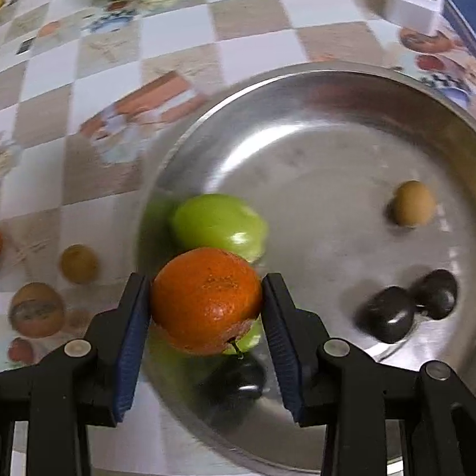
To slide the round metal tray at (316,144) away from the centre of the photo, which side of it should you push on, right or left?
left
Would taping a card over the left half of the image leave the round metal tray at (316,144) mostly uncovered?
yes
